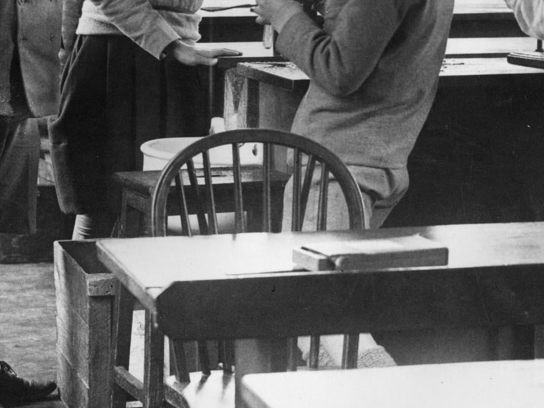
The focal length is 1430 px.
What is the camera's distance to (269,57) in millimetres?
4338

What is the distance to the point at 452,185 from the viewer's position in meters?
4.26

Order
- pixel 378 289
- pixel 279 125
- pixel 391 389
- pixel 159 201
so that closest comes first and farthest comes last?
1. pixel 391 389
2. pixel 378 289
3. pixel 159 201
4. pixel 279 125

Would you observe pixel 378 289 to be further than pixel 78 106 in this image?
No

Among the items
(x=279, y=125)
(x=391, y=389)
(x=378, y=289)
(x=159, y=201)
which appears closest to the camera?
(x=391, y=389)

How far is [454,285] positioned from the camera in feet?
7.06

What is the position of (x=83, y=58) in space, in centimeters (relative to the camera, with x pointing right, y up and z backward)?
(-56, 43, -419)

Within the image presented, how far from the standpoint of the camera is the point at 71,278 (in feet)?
11.3

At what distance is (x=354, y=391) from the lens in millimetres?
1683

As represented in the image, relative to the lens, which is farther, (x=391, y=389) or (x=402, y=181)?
(x=402, y=181)

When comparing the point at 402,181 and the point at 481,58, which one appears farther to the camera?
the point at 481,58

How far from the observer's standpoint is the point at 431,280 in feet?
7.01

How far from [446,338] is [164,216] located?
1363 mm

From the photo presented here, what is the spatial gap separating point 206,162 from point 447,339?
1271mm

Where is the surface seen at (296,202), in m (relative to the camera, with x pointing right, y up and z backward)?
(0.05, 0.00, -2.82)

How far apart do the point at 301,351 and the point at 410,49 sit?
0.68 metres

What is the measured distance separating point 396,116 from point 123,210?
99 cm

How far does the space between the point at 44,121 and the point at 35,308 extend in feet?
2.86

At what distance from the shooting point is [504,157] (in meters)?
4.20

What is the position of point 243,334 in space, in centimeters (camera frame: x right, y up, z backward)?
(-4, -19, -207)

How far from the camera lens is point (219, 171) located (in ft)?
12.6

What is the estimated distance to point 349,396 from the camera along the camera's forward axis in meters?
1.66

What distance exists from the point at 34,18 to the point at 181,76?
935mm
